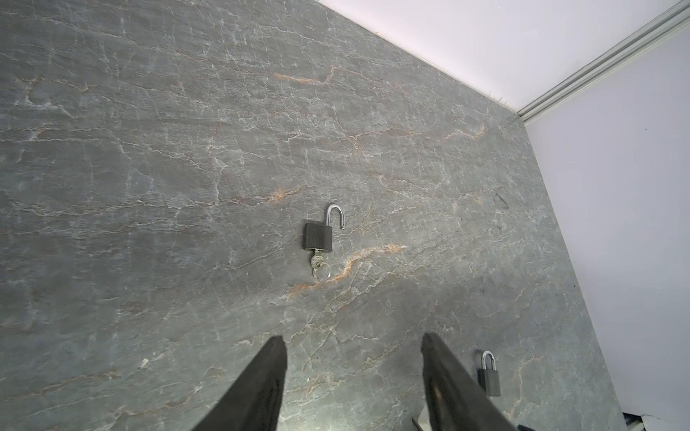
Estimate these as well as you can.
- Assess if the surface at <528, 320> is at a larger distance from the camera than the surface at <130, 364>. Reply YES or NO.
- YES
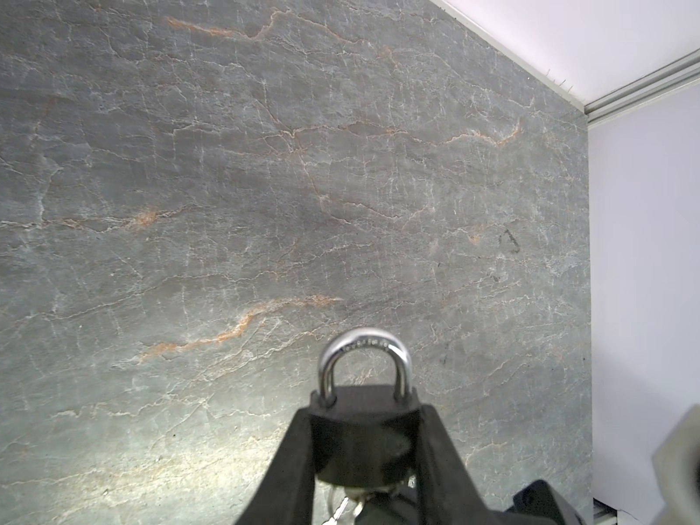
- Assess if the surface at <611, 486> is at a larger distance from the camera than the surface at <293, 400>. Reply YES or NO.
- YES
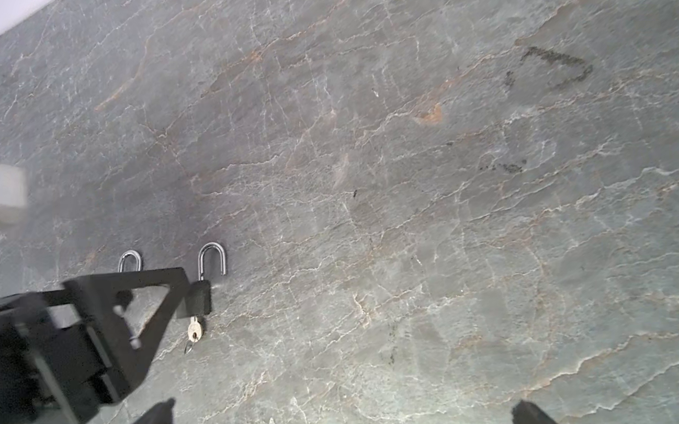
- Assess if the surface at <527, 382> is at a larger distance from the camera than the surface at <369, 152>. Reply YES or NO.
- NO
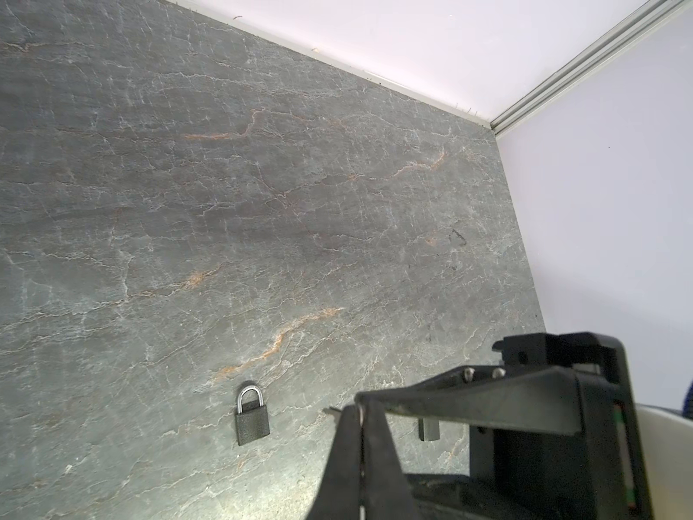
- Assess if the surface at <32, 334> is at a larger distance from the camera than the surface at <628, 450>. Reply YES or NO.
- YES
